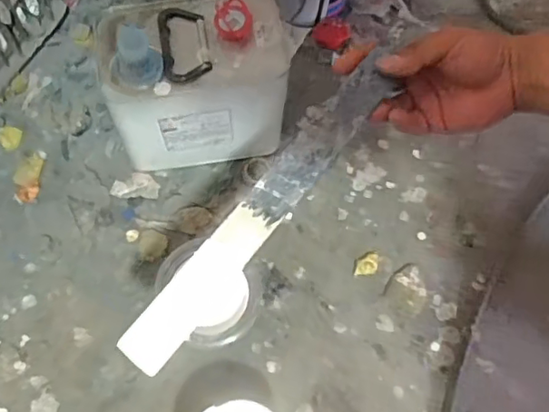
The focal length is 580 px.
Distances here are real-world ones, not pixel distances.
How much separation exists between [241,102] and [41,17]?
0.292 meters

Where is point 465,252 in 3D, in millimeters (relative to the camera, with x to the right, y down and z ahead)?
(202, 47, 642)

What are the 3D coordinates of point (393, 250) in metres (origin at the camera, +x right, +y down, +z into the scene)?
(0.125, 0.045, 0.635)

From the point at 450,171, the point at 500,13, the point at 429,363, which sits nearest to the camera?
the point at 429,363

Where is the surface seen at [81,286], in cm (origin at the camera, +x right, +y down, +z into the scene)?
(-20.1, 8.2, 59.8)

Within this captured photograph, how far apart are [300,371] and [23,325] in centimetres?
28.3

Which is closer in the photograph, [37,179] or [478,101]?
[478,101]

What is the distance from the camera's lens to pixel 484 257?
644 millimetres

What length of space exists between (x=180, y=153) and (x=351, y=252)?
21.0cm

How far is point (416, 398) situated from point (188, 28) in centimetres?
41.9

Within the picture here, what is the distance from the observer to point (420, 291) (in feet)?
2.022

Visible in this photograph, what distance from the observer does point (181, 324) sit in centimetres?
39.2

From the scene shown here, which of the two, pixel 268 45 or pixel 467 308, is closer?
pixel 268 45

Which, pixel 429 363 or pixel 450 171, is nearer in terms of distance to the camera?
pixel 429 363

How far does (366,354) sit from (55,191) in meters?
0.369

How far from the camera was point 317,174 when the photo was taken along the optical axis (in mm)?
425

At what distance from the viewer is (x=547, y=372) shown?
1.997ft

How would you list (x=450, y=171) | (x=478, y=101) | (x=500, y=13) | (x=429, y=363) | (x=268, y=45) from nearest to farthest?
1. (x=478, y=101)
2. (x=268, y=45)
3. (x=429, y=363)
4. (x=450, y=171)
5. (x=500, y=13)

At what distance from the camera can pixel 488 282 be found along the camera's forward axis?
2.081ft

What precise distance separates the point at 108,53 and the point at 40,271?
0.793 feet

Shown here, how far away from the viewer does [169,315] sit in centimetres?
39.3

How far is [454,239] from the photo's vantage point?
65.0cm

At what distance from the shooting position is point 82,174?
62.5 cm
